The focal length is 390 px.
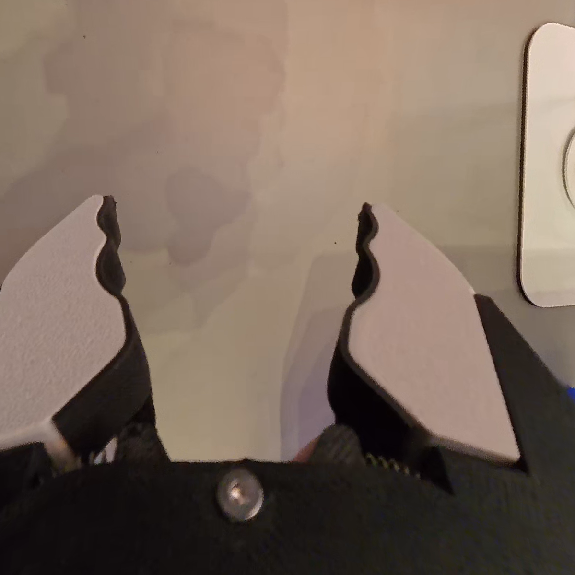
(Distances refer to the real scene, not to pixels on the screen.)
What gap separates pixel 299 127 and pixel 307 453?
20.5 centimetres

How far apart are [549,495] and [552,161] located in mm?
346

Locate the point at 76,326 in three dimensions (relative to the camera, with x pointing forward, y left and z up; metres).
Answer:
(0.074, 0.042, -0.007)

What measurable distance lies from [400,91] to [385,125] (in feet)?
0.088

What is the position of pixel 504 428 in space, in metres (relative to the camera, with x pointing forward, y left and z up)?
(0.070, -0.033, -0.021)

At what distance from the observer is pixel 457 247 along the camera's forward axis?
0.992 feet

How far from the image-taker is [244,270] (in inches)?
9.02

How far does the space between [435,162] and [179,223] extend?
0.190 meters

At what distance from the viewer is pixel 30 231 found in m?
0.173

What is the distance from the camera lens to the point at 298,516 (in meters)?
0.053

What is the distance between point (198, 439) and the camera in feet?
0.767

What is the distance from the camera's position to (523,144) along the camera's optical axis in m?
0.317

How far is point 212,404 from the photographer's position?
23.4 centimetres

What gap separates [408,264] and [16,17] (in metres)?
0.206

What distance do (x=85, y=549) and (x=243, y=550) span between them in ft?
0.059

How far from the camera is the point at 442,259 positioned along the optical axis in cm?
10.3

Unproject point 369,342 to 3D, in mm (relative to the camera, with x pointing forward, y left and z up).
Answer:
(80, -15, -10)

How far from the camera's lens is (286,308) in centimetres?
24.6
